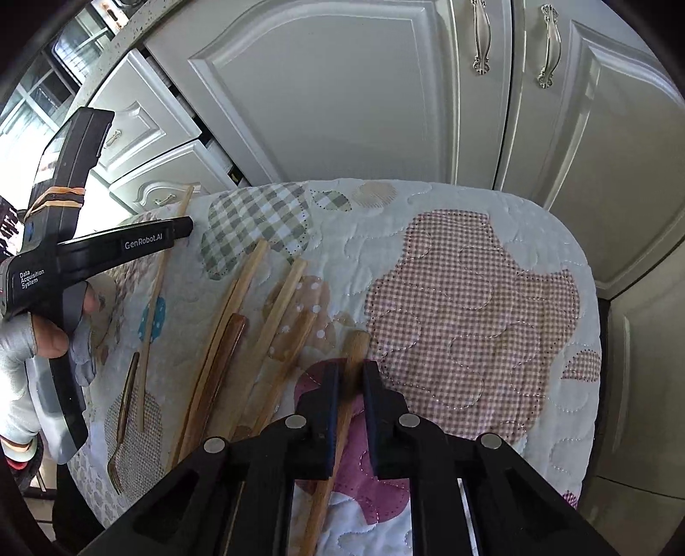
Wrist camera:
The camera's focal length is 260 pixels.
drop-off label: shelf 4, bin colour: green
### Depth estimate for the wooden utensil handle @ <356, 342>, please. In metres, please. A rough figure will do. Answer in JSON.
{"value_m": 0.13}

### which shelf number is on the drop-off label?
shelf 4

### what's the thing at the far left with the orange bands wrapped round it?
it's a black hand-held gripper device with a gloved hand holding it.

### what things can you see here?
wooden sticks or utensil handles, a fork, a quilted patchwork cloth, gripper jaws, a hand-held gripper, a gloved hand, white cabinets and drawers

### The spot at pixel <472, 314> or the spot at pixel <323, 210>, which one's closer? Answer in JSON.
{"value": "spot at pixel <472, 314>"}

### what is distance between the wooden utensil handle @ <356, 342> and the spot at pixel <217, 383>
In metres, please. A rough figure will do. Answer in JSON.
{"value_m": 0.09}

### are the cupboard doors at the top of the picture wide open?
no, they're closed.

